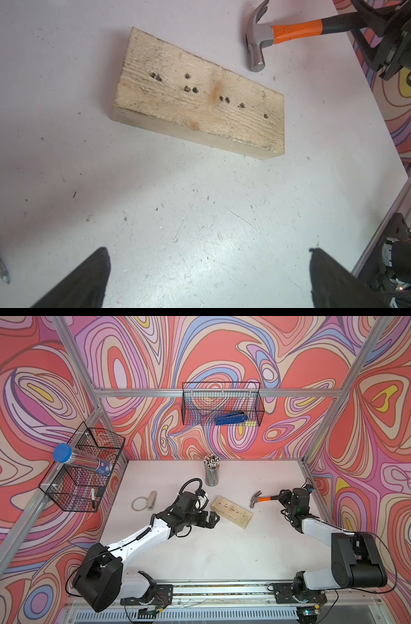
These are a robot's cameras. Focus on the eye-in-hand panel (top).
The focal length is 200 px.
Right now, the wooden block seen at column 198, row 99 is 14.9 cm from the gripper tips.
